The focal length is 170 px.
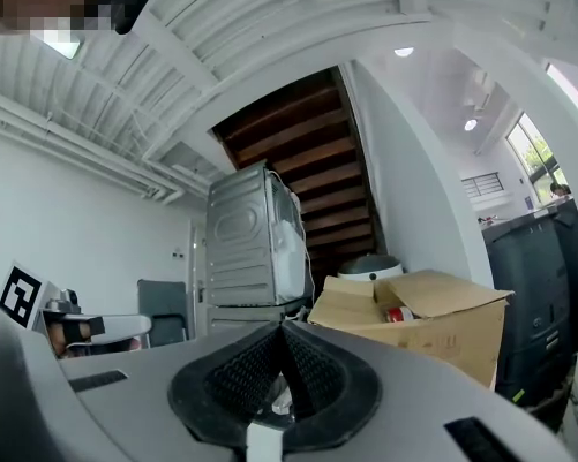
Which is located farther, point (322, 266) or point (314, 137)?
point (322, 266)

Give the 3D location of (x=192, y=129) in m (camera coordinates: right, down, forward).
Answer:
(-0.885, -0.935, 1.350)

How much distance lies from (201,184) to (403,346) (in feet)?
7.795

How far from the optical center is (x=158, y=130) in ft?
4.613

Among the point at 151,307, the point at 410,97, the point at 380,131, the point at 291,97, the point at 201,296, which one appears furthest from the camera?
the point at 201,296

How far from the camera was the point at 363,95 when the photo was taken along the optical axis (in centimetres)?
116.5

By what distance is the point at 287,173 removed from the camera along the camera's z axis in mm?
1774

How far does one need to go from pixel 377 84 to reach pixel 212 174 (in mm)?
2093

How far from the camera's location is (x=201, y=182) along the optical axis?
2.005 m

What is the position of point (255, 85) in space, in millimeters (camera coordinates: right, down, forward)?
(-254, -1119, 1104)

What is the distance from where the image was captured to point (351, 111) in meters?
1.327

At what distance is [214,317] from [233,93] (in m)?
1.600

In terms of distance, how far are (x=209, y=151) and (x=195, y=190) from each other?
0.683 metres

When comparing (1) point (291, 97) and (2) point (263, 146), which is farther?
(2) point (263, 146)

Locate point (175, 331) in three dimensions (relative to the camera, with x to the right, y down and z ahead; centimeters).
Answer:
(-135.7, 120.4, 170.1)

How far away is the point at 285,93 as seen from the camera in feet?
4.506

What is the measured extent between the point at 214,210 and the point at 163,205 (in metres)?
1.705

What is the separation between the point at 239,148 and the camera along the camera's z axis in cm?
171.7

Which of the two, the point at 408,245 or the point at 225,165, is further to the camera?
the point at 225,165

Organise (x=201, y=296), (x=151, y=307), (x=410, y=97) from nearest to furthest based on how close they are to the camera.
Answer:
(x=410, y=97) < (x=151, y=307) < (x=201, y=296)

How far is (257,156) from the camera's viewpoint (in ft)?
5.480

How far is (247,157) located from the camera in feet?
5.546

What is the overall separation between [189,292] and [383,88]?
2943 mm
